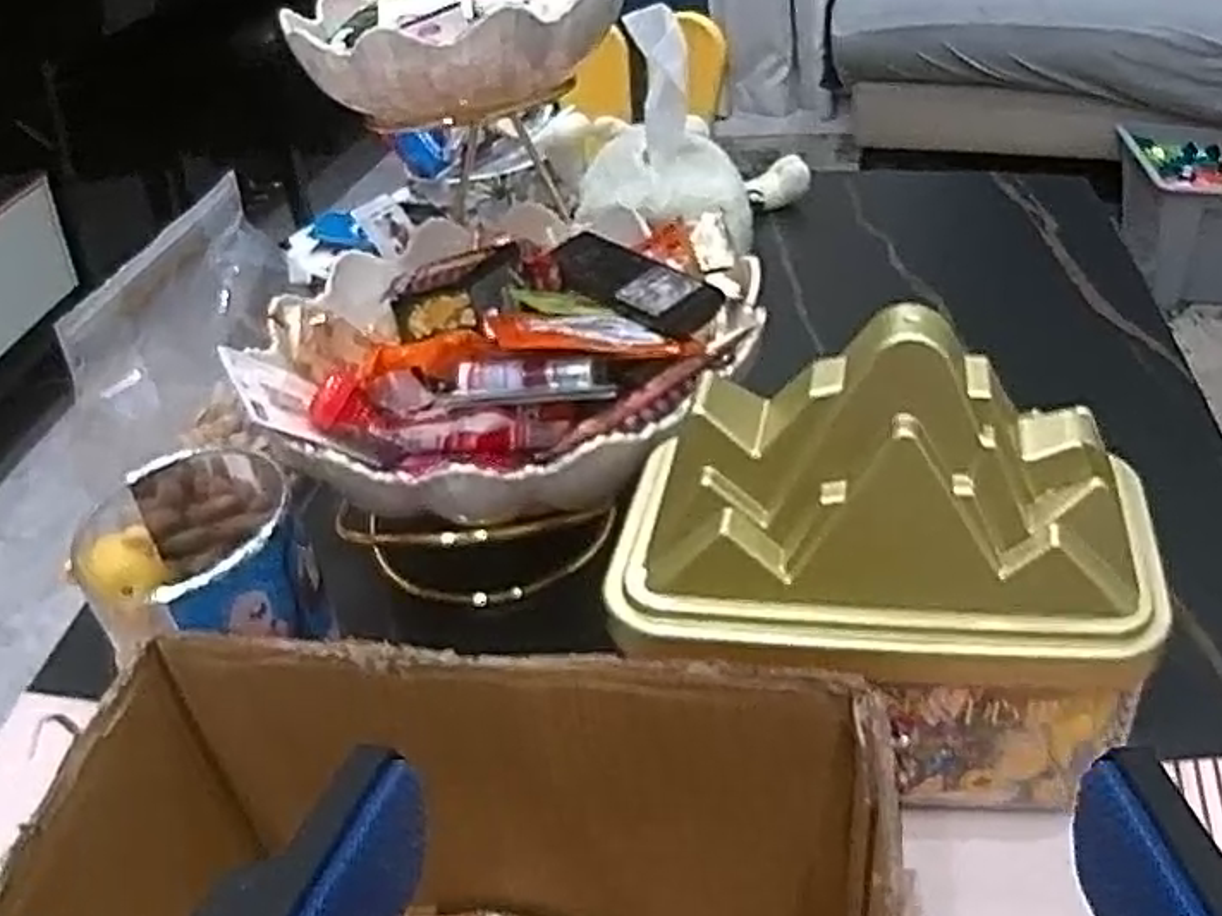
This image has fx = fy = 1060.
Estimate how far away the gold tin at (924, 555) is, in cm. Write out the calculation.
True size: about 18.8 cm
Endpoints: (681, 430), (1148, 671)
Size in pixels = sqrt((1148 - 681)^2 + (671 - 430)^2) = 526 px
Depth = focal length * true size / size in pixels = 1060 * 18.8 / 526 = 37.9 cm
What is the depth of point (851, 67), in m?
1.758
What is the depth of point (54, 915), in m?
0.235
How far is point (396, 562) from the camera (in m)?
0.552
